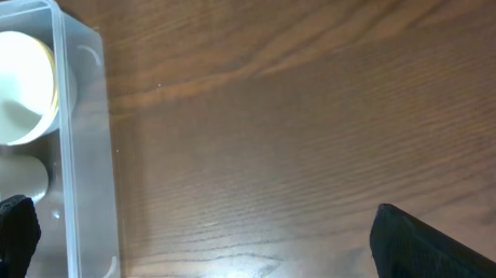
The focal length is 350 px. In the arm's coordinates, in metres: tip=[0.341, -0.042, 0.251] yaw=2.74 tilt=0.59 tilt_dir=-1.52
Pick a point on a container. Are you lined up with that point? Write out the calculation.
Container: at (74, 265)
Spot straight below the gripper: (275, 161)
Gap right in the image ≈ -0.160 m
Gap up in the image ≈ -0.085 m
Image right, in the arm's axes = (cos(yaw), sin(yaw)) = (cos(2.74), sin(2.74)) = (-0.920, 0.391)
Image up, in the arm's axes = (-sin(yaw), cos(yaw)) = (-0.391, -0.920)
Move = gap right × image right + gap up × image up = -0.160 × (-0.920, 0.391) + (-0.085) × (-0.391, -0.920) = (0.180, 0.016) m
Target = tip + move = (0.341, -0.042) + (0.180, 0.016) = (0.521, -0.026) m
Length of the move = √(0.180² + 0.016²) = 0.181 m
Lined up (within 0.02 m)? 0.181 ≥ 0.02, so no
